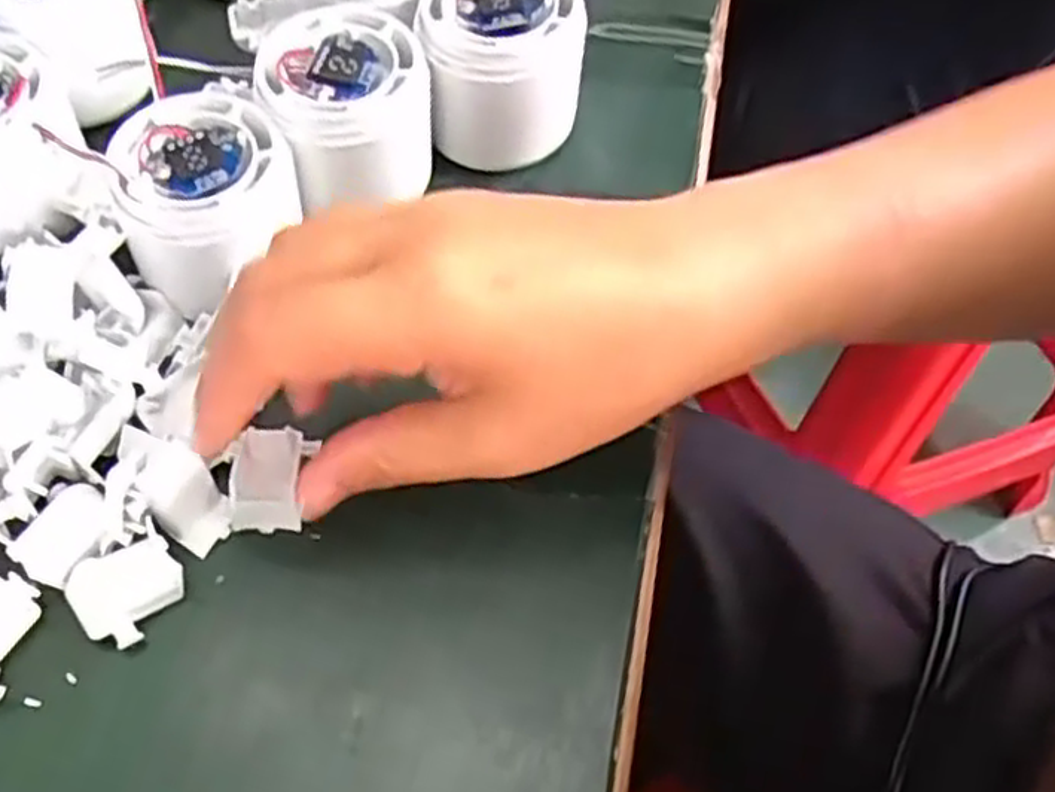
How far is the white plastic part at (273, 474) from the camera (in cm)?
29.7
